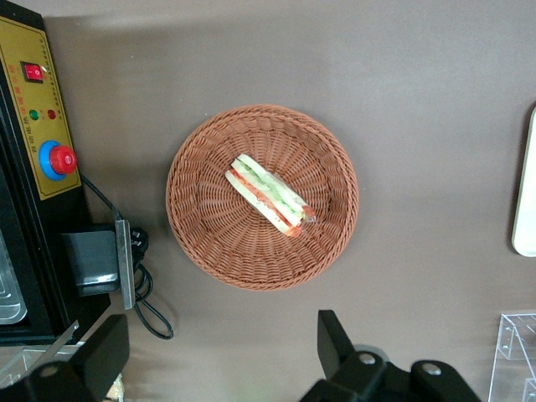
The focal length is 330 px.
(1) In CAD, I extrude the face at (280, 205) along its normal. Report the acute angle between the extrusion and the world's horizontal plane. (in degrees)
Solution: 49
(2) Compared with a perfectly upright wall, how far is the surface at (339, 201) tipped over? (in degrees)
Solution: 28
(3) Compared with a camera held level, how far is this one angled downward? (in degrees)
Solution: 74
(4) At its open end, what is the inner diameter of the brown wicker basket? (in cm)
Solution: 27.3
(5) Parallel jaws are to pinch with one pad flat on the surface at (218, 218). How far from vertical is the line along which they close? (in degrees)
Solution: 1
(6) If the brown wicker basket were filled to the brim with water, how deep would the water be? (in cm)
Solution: 4.4
